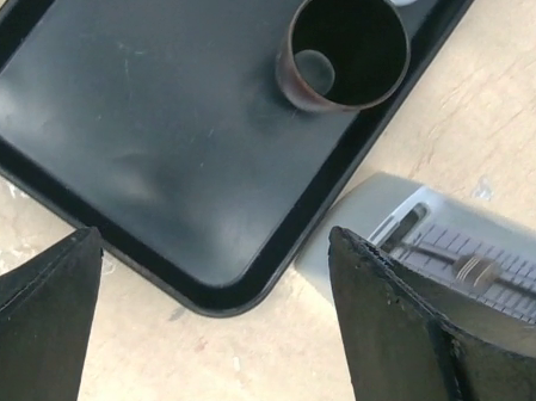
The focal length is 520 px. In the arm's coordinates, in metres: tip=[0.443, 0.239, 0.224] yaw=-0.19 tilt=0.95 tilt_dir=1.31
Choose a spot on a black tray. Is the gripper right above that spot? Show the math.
Black tray: at (115, 104)
Going straight down, the gripper lands at: (183, 254)
Offset right in the image ≈ -0.047 m
Offset up in the image ≈ 0.099 m
Image right, in the arm's axes = (cos(yaw), sin(yaw)) = (cos(-0.19), sin(-0.19)) = (0.982, -0.189)
Image up, in the arm's axes = (-sin(yaw), cos(yaw)) = (0.189, 0.982)
Move = offset right × image right + offset up × image up = -0.047 × (0.982, -0.189) + 0.099 × (0.189, 0.982) = (-0.027, 0.106) m
Target = tip + move = (0.443, 0.239) + (-0.027, 0.106) = (0.416, 0.345) m
Length of the move = √((-0.027)² + 0.106²) = 0.109 m
Lined up (within 0.02 m)? 0.109 ≥ 0.02, so no
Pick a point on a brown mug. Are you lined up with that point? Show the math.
Brown mug: at (344, 50)
Going straight down, the gripper lands at: (183, 254)
Offset right in the image ≈ 0.099 m
Offset up in the image ≈ 0.129 m
Image right, in the arm's axes = (cos(yaw), sin(yaw)) = (cos(-0.19), sin(-0.19)) = (0.982, -0.189)
Image up, in the arm's axes = (-sin(yaw), cos(yaw)) = (0.189, 0.982)
Move = offset right × image right + offset up × image up = 0.099 × (0.982, -0.189) + 0.129 × (0.189, 0.982) = (0.122, 0.108) m
Target = tip + move = (0.443, 0.239) + (0.122, 0.108) = (0.565, 0.347) m
Length of the move = √(0.122² + 0.108²) = 0.163 m
Lined up (within 0.02 m)? 0.163 ≥ 0.02, so no
